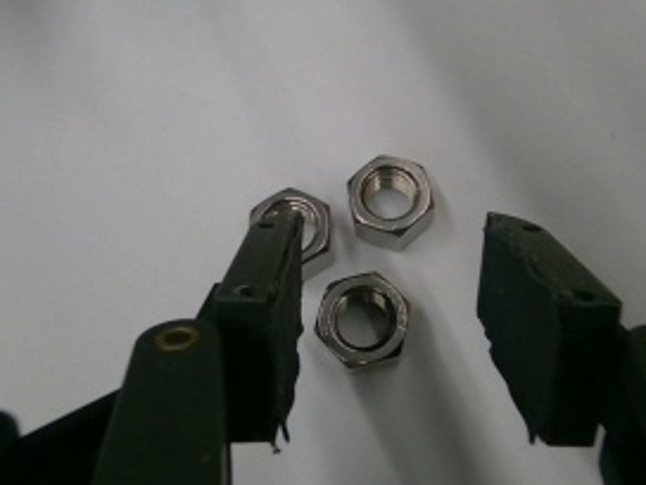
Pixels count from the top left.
the smaller hex nut at (362,291) grasp width (cm):
2
the shiny steel hex nut at (388,172) physical width (cm):
2
estimated depth of the smaller hex nut at (362,291) (cm):
13
